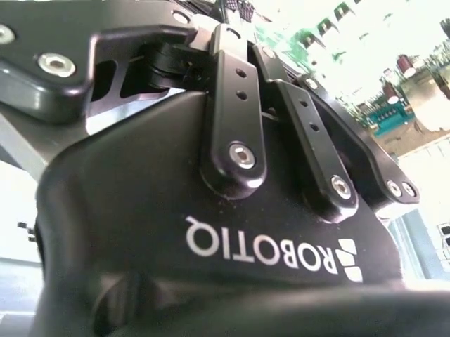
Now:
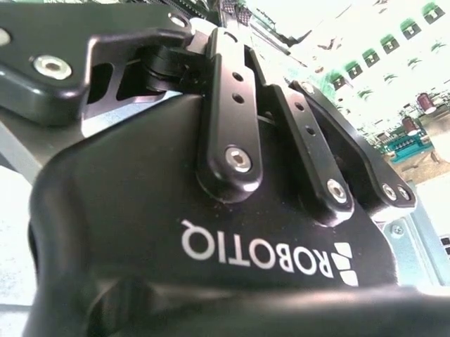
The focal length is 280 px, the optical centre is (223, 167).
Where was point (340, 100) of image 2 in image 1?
[314, 63]
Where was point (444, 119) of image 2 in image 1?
[426, 84]
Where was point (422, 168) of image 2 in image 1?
[405, 139]
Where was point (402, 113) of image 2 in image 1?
[382, 79]
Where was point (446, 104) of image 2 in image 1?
[428, 68]
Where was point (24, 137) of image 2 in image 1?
moved
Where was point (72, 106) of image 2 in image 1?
on the gripper
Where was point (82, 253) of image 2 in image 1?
on the gripper
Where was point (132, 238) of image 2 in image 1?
on the gripper
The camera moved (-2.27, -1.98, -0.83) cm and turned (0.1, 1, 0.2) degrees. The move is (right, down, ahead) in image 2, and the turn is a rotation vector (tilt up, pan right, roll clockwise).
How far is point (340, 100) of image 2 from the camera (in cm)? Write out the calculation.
Same point in image 1: (314, 63)
Lens distortion: small
With the camera's turn undone = (314, 63) rotated by (-0.1, -1, -0.2) degrees = (308, 64)
Disparity in y = 64 - 100 = -36 px
Pixels from centre = 64 - 167 = -103 px
Depth = (focal length * move down - pixels from centre * move ahead) / disparity = (280 * (-1.98) - (-103) * (-0.83)) / (-36) = (-554.4 - 85.49) / (-36) = -639.89 / (-36) = 17.8 cm
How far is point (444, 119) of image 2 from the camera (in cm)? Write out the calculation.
Same point in image 1: (426, 84)
Lens distortion: small
With the camera's turn undone = (426, 84) rotated by (-0.1, -1, -0.2) degrees = (418, 85)
Disparity in y = 85 - 119 = -34 px
Pixels from centre = 85 - 167 = -82 px
Depth = (focal length * move down - pixels from centre * move ahead) / disparity = (280 * (-1.98) - (-82) * (-0.83)) / (-34) = (-554.4 - 68.06) / (-34) = -622.46 / (-34) = 18.3 cm
